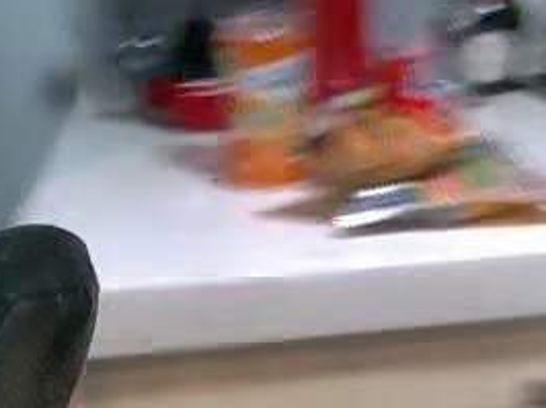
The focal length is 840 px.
which is nearer, point 524,316 or point 56,286
Reply in plain English. Point 56,286 is closer.
Which is farther out, point 286,15 or point 493,9? Reply in plain English. Point 493,9 is further away.
The bottle @ 265,78 — depth? Round it. Reply in plain English. Close to 20 in.
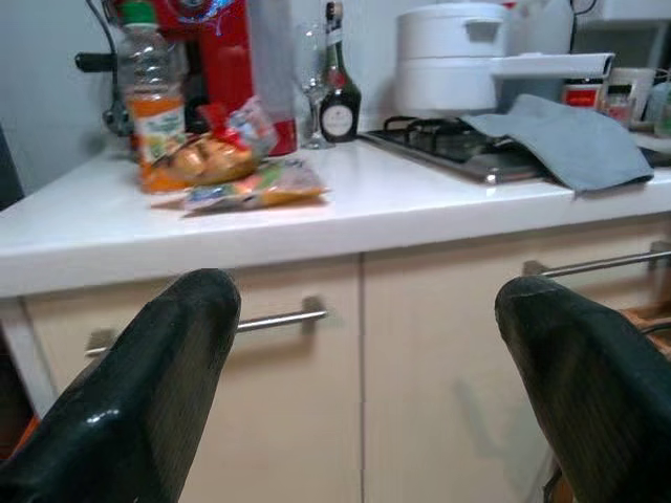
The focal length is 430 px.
which is nearer, point 651,91 or the juice bottle @ 150,110
Reply in plain English. The juice bottle @ 150,110 is closer.
Which is farther out, point 556,156 or the food bag @ 236,174? Reply in plain English. Point 556,156 is further away.
Point 26,379 — depth? Round it. Reply in plain English. Close to 13 in.
